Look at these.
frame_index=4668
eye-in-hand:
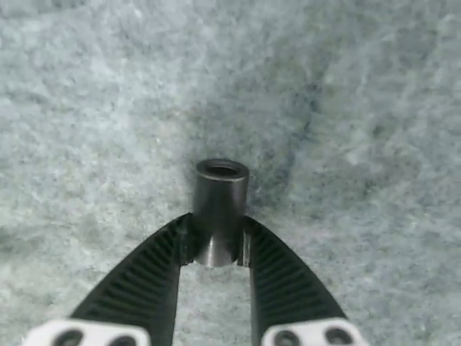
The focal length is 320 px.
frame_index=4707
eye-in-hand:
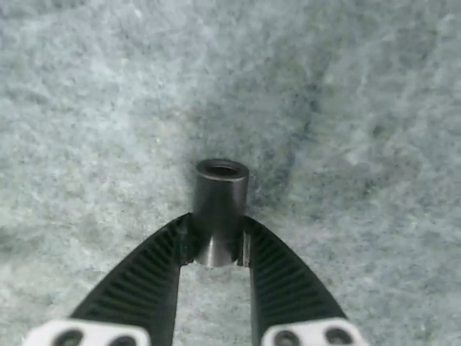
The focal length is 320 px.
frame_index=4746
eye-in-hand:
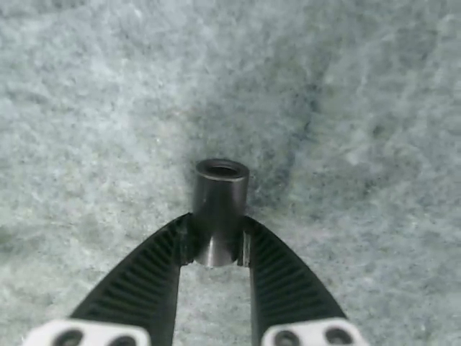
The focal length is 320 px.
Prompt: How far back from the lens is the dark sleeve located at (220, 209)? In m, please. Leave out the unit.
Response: 0.107

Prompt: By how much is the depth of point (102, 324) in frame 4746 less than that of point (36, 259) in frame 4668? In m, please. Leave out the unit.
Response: 0.062

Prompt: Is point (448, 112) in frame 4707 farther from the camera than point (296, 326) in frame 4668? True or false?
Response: true

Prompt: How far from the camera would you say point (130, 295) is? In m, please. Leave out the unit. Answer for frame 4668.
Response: 0.087

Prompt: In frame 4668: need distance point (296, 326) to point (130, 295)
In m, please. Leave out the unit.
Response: 0.044

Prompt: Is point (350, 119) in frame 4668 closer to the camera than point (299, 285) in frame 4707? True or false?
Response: false

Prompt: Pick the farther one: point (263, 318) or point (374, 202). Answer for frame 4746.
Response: point (374, 202)

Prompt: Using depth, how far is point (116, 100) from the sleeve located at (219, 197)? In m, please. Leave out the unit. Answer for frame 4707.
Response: 0.050

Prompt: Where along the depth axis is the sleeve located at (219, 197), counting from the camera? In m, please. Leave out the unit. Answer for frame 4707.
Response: 0.105

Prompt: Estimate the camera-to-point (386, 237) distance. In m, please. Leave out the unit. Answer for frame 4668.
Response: 0.126

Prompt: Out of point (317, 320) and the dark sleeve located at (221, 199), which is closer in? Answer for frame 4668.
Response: point (317, 320)

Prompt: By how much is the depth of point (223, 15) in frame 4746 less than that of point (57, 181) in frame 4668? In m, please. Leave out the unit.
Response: 0.023

